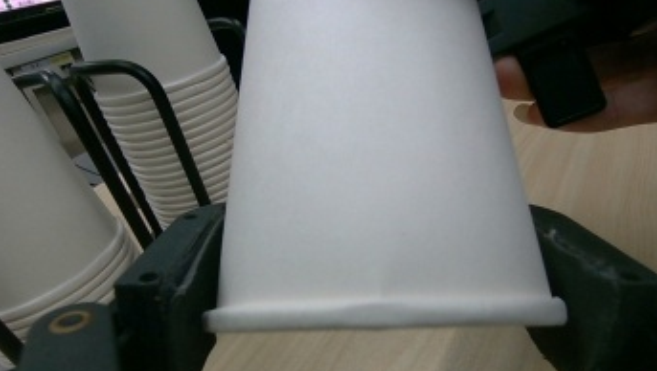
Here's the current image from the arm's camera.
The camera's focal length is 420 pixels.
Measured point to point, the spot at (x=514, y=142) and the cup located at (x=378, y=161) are 0.282 metres apart.
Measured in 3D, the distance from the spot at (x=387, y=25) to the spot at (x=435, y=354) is 0.144 metres.
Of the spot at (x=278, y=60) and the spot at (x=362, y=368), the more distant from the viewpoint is the spot at (x=362, y=368).
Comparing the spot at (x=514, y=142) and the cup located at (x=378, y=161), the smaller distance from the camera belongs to the cup located at (x=378, y=161).
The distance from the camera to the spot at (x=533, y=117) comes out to 0.152 metres.
